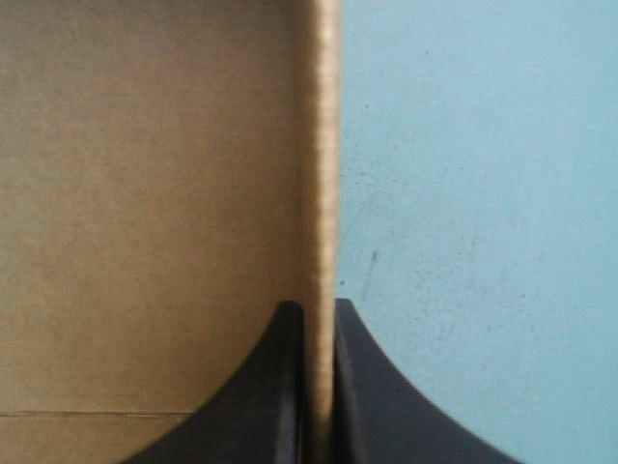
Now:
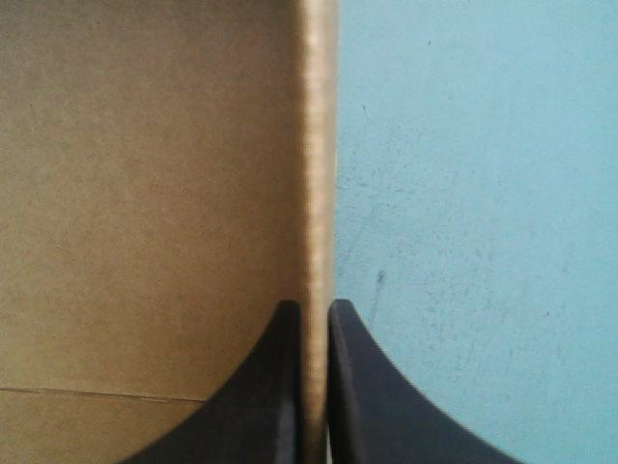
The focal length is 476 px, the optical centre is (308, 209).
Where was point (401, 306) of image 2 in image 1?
[392, 282]
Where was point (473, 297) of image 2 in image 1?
[457, 277]
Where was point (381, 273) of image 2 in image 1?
[376, 252]
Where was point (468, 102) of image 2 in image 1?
[459, 106]
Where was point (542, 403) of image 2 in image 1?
[515, 374]
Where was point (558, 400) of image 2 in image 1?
[530, 372]
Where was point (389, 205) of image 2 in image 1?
[385, 193]
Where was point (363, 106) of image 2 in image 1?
[365, 105]
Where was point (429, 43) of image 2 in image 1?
[426, 52]
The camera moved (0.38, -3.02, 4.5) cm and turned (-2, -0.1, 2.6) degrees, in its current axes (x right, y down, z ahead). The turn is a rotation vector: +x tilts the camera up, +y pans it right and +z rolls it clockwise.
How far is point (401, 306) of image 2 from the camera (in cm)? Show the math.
In image 1: (392, 282)
Lens distortion: small
Corrected for the turn = (392, 282) rotated by (2, 0.1, -2.6) degrees = (395, 261)
Parallax in y = 261 - 306 = -45 px
Pixels from centre = 261 - 209 = 52 px
Depth = (focal length * move down - pixels from centre * move ahead) / parallax = (476 * (-3.02) - 52 * 4.5) / (-45) = (-1437.52 - 234) / (-45) = -1671.52 / (-45) = 37.1 cm
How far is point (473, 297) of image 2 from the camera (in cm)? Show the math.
In image 1: (457, 277)
Lens distortion: small
Corrected for the turn = (457, 277) rotated by (2, 0.1, -2.6) degrees = (460, 253)
Parallax in y = 253 - 297 = -44 px
Pixels from centre = 253 - 209 = 44 px
Depth = (focal length * move down - pixels from centre * move ahead) / parallax = (476 * (-3.02) - 44 * 4.5) / (-44) = (-1437.52 - 198) / (-44) = -1635.52 / (-44) = 37.2 cm
